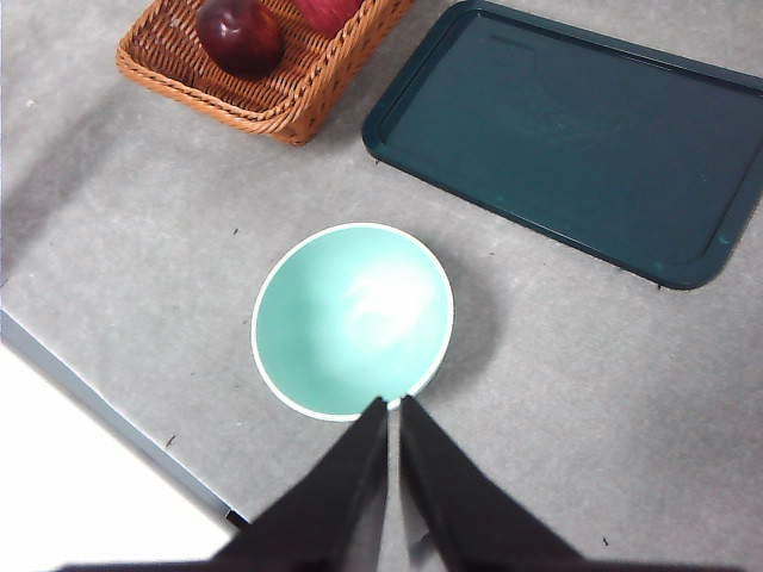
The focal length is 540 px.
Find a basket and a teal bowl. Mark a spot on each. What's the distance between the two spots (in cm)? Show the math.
Basket: at (287, 106), depth ≈ 37.2 cm
Teal bowl: at (353, 316), depth ≈ 36.9 cm
Offset across the image ≈ 15.2 cm
Depth offset = 37.2 - 36.9 = 0.3 cm
Distance = √(offset across the image² + depth offset²) = √(15.2² + 0.3²) = 15.2 cm
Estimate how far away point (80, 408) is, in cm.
38.8
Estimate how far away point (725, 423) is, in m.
0.294
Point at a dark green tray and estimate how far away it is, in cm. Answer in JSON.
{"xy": [613, 145], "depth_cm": 36.9}
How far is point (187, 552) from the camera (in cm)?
33.0
